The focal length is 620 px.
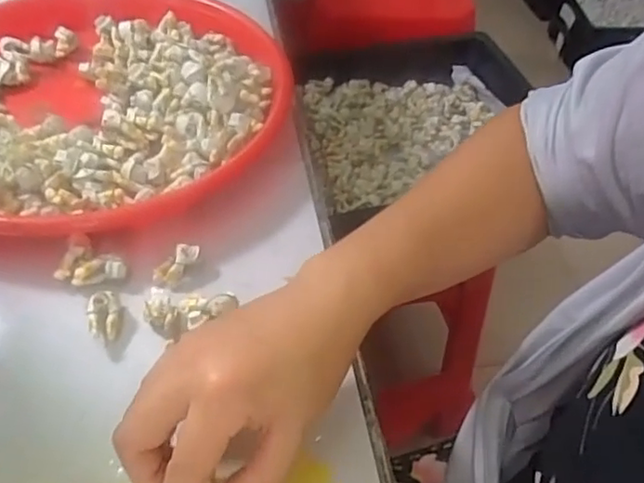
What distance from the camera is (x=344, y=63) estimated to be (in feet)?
2.970

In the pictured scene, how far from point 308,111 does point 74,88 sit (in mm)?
354

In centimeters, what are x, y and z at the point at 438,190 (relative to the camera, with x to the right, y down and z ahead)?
(7.0, -3.1, 37.1)

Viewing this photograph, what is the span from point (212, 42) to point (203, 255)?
22.3 cm

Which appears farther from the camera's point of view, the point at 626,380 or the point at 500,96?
the point at 500,96

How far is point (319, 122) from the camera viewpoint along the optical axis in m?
0.818

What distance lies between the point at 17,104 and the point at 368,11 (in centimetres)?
84.5

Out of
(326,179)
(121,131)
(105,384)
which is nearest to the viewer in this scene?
(105,384)

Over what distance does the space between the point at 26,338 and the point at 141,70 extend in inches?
9.15

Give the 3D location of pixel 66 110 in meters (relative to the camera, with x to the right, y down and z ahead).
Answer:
(-0.209, -0.107, 0.507)

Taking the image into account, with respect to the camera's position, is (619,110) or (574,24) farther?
(574,24)

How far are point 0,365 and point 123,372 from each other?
69 mm

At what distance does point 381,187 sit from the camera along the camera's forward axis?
28.65 inches

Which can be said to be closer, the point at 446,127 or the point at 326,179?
the point at 326,179

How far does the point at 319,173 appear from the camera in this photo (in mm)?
788

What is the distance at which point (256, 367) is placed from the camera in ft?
0.868

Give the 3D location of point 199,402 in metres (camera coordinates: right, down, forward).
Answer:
(-0.051, 0.067, 0.254)

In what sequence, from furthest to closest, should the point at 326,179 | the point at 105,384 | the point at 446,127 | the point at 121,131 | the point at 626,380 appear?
the point at 446,127 > the point at 326,179 > the point at 121,131 > the point at 105,384 > the point at 626,380

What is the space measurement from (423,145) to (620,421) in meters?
0.640

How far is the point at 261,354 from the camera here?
267 mm

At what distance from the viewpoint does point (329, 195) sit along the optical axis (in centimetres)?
74.7

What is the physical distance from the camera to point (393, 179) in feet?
2.454

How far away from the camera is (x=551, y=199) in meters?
0.372
